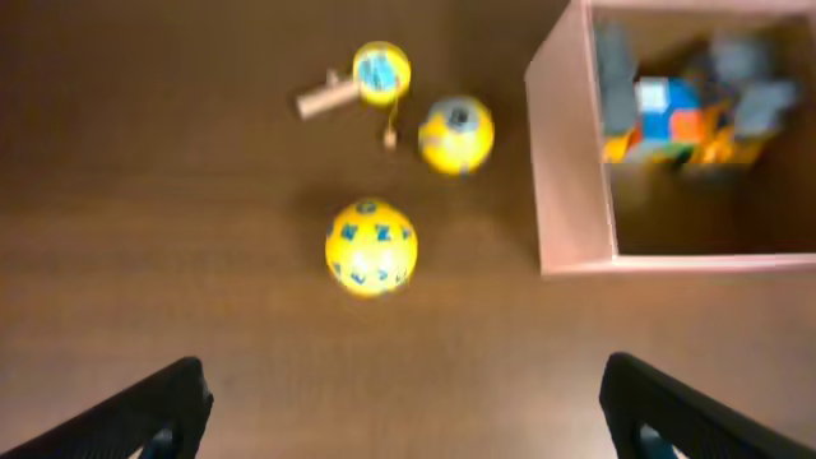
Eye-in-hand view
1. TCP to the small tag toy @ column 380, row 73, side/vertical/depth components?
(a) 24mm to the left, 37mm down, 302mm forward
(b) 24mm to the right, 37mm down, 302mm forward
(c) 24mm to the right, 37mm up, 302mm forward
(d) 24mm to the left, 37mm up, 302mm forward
(d)
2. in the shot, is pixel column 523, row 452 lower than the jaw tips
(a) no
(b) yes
(b)
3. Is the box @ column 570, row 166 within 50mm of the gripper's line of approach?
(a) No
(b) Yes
(a)
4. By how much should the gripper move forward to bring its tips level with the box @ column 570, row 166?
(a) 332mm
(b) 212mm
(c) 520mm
(b)
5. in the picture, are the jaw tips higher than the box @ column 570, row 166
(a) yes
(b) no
(b)
